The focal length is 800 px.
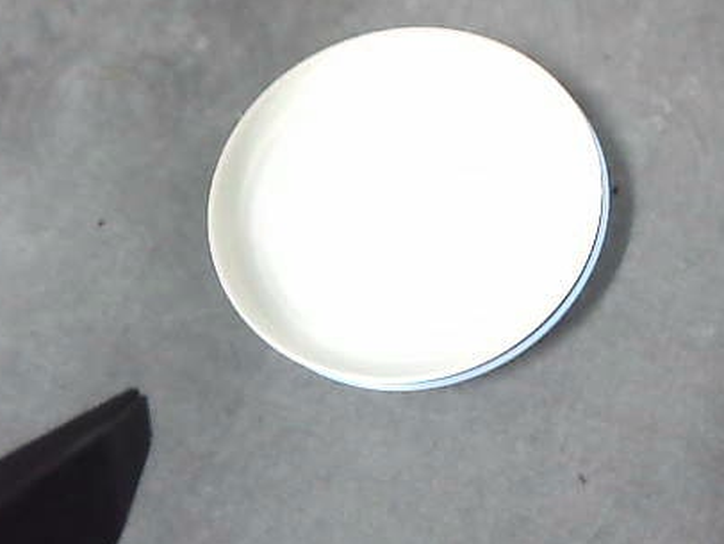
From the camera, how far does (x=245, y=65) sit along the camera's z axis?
0.516 metres

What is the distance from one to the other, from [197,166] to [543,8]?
0.230 metres

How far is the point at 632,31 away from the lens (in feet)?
1.461

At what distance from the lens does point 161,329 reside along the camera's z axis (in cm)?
45.9

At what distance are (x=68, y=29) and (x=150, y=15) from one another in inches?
2.44

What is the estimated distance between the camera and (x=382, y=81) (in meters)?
0.454

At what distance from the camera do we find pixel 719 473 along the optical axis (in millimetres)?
346

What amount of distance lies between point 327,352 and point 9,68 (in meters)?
0.335

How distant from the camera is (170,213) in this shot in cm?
48.7

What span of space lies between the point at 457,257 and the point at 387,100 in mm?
102

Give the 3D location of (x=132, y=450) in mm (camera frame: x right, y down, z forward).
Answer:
(-33, 26, 124)

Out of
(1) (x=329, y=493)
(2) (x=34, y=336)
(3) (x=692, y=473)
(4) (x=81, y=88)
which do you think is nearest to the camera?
(3) (x=692, y=473)

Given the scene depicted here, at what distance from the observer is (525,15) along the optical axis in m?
0.472

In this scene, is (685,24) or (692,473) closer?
(692,473)

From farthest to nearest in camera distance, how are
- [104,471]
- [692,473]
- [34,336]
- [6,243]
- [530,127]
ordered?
[6,243]
[34,336]
[530,127]
[692,473]
[104,471]

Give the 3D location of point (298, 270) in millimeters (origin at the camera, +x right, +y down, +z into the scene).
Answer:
(-33, -1, 435)

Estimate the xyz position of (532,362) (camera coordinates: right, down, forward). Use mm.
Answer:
(83, 45, 392)

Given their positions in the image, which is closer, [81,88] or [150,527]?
[150,527]

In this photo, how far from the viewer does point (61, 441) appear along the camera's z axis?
4.29 inches

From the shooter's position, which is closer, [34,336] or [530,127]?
[530,127]

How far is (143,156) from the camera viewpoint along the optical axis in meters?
0.509

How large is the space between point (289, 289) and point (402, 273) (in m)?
0.060

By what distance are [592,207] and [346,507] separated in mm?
186
